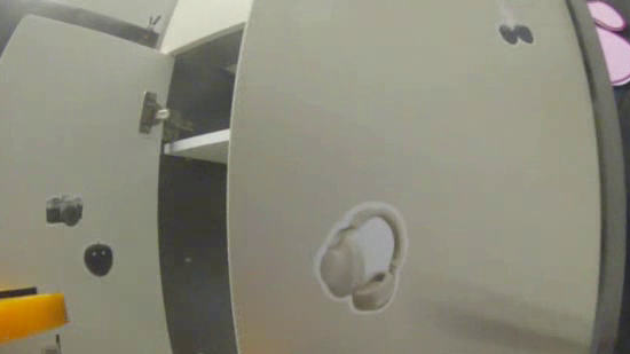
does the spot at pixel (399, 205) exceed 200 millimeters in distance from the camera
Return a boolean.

false

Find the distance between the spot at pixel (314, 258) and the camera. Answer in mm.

The depth is 149 millimeters.

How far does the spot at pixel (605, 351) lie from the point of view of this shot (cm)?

17.9 centimeters, roughly.

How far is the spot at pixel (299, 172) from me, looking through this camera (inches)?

6.0 inches.

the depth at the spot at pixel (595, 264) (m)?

0.194 meters.

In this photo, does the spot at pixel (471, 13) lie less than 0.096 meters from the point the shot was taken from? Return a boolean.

false

